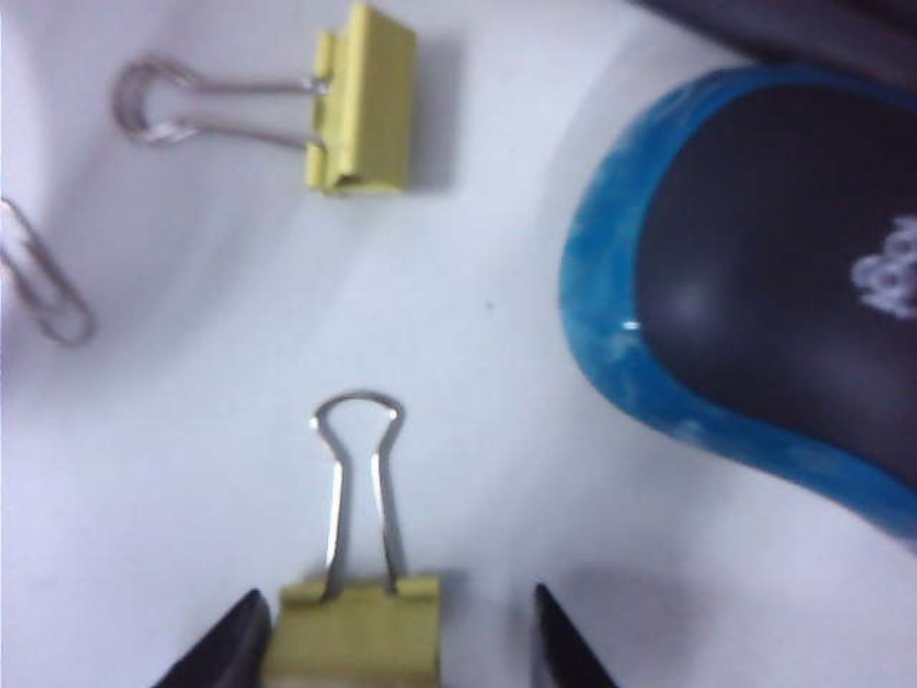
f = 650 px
Q1. To keep a napkin apart from the paperclip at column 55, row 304, which side of the photo, left or right, should it be placed on?
A1. Right

Q2. To push the paper clip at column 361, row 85 toward the paperclip, which side of the paper clip does my hand go on, right or left, from the camera's view?
A2. Right

